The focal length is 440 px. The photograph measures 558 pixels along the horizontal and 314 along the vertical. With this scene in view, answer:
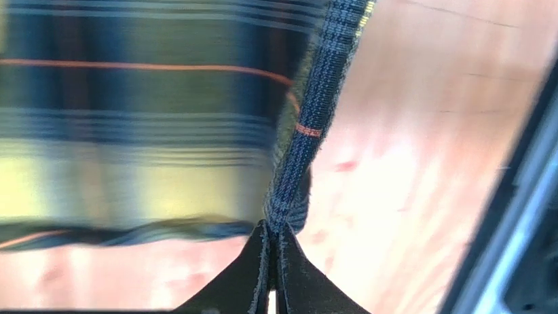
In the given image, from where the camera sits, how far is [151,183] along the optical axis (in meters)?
0.24

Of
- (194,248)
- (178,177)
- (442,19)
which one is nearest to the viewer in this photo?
(442,19)

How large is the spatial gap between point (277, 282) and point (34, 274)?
24.0 centimetres

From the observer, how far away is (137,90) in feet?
0.71

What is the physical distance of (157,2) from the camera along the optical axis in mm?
200

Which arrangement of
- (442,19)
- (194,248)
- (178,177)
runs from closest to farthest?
(442,19)
(178,177)
(194,248)

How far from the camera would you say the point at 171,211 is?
0.25 meters

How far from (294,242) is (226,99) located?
0.11m

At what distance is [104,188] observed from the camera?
0.787 ft

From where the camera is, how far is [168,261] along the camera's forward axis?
0.27m

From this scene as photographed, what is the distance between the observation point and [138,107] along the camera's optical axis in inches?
8.68

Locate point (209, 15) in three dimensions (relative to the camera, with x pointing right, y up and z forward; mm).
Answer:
(-32, 64, 203)

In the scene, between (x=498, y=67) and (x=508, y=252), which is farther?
(x=508, y=252)

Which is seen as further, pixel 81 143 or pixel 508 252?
pixel 508 252

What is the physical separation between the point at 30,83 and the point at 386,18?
0.569ft

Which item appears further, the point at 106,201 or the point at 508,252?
the point at 508,252

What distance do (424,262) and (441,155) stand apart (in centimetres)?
7.6

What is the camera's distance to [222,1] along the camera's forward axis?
0.658 feet

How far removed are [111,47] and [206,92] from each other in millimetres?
48

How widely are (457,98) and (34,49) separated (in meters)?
0.21

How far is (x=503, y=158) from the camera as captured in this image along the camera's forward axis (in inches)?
9.67

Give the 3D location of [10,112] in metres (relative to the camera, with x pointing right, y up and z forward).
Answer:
(-0.134, 0.022, 0.219)

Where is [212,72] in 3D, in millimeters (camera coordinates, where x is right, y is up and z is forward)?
(-32, 40, 215)
